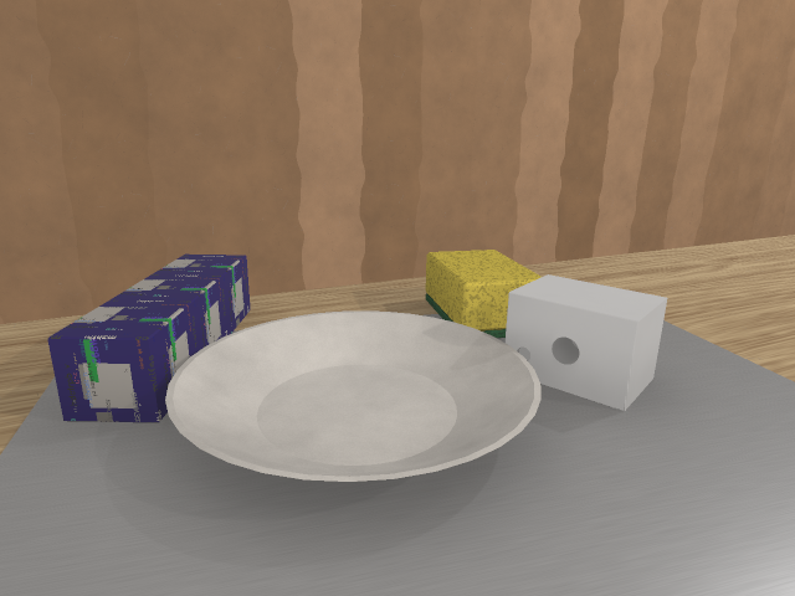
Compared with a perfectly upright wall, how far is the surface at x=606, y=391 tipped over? Approx. 0 deg.
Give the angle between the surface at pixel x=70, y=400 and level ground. Approx. 90 deg.
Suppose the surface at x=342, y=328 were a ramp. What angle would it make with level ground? Approx. 33 deg.
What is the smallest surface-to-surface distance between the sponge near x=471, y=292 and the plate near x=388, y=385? Approx. 1.2 inches.
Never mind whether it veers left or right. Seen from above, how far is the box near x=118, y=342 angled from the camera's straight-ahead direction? Approx. 0 deg.
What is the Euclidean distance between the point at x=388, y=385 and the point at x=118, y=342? Approx. 5.3 inches.
